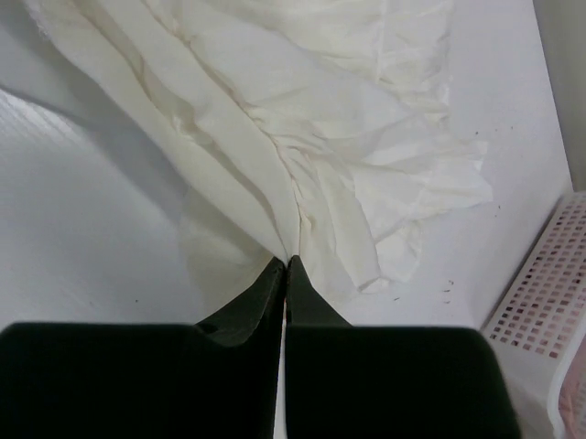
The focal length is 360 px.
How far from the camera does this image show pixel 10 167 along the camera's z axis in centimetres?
17.6

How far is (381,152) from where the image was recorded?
0.840 ft

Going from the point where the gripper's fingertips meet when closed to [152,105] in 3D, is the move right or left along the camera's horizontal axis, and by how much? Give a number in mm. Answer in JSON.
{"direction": "left", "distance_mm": 67}

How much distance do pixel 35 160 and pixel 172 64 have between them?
0.282 ft

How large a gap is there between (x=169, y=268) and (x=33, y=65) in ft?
0.421

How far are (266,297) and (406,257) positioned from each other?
0.248m

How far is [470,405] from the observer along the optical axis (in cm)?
2.9

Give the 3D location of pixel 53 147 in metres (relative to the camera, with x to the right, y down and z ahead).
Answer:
(-0.128, -0.036, 0.184)

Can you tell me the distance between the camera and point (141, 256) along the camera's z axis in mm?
215

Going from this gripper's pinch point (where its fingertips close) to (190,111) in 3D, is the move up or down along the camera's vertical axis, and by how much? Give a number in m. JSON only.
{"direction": "up", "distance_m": 0.071}

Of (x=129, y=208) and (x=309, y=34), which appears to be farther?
(x=309, y=34)

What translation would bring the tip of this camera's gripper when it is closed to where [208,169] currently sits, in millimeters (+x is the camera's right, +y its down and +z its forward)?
(-40, -42, 28)

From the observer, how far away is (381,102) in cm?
25.0

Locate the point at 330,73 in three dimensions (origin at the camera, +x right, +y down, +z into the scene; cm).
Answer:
(1.9, -9.1, 22.8)

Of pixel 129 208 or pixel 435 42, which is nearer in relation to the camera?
pixel 129 208

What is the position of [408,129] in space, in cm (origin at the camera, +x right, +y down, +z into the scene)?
(8.0, -6.5, 26.7)

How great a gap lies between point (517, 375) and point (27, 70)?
480 mm

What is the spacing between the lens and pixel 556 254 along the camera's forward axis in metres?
0.442

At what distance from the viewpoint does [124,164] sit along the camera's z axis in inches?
8.01

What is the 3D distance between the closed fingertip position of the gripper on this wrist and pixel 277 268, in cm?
2.4

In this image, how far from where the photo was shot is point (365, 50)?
253 millimetres

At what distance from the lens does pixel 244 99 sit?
196 mm

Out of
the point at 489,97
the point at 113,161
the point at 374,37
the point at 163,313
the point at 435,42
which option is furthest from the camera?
the point at 489,97

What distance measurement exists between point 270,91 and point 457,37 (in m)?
0.242

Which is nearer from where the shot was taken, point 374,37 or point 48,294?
point 48,294

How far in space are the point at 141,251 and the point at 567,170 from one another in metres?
0.577

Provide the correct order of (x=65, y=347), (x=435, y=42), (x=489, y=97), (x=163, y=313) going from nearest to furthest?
(x=65, y=347), (x=163, y=313), (x=435, y=42), (x=489, y=97)
